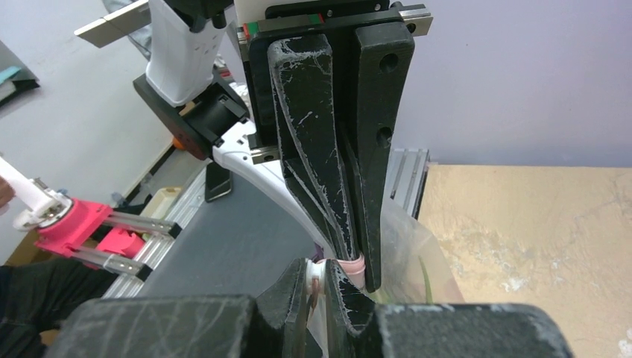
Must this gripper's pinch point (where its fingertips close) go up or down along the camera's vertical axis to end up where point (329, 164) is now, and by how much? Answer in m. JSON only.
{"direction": "up", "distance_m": 0.044}

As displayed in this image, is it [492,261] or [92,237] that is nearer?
[492,261]

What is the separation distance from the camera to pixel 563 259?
444mm

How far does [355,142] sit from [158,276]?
0.681 metres

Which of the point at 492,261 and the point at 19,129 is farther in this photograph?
the point at 19,129

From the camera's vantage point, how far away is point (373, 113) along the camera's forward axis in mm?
134

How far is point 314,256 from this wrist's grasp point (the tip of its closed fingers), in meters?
0.433

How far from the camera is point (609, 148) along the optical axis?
520 millimetres

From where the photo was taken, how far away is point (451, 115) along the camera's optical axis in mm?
588

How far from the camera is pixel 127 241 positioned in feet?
2.547

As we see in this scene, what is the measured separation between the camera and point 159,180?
2693 mm

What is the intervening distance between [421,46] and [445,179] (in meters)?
0.244

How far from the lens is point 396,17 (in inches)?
4.73

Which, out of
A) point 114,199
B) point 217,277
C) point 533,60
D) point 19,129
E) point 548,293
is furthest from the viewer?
point 114,199

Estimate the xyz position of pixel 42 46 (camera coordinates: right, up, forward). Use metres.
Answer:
(-1.804, 0.880, 2.063)

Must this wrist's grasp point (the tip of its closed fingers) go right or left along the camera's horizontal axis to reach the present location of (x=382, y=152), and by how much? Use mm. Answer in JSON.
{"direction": "right", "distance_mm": 29}

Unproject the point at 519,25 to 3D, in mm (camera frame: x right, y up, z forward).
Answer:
(274, 218, 444)

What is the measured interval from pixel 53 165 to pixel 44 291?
1.744m

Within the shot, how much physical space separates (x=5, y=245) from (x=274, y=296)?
2.661m

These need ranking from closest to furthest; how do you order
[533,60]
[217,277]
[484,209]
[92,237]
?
[533,60]
[484,209]
[217,277]
[92,237]

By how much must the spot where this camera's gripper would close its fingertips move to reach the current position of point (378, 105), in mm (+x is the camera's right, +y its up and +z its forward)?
(25, 68, -14)

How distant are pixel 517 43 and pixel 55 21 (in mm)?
2754

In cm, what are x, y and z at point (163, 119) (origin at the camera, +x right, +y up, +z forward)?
(-20.2, 8.1, 41.0)

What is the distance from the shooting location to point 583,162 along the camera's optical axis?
54.9 cm

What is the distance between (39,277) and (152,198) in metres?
1.564

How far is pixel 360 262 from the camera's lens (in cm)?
15.6

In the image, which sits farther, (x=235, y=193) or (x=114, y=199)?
(x=114, y=199)
